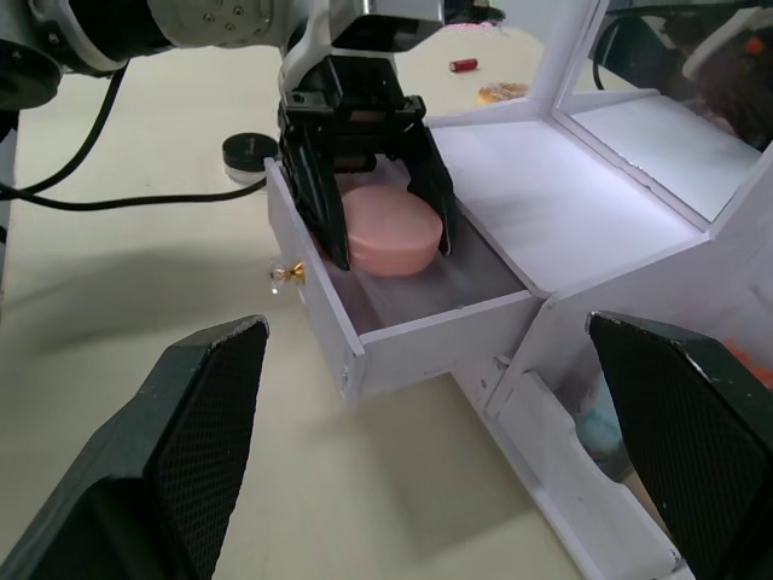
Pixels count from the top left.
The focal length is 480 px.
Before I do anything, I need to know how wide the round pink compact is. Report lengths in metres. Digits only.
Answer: 0.05
